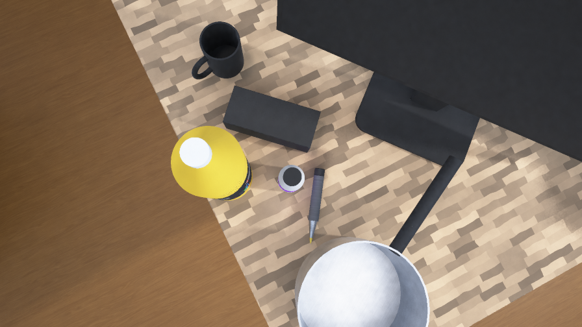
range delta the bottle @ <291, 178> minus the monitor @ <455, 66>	0.083 m
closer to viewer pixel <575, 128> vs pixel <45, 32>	pixel <575, 128>
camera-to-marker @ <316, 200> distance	0.677 m
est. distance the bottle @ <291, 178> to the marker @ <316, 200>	0.093 m
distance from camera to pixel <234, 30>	0.633 m
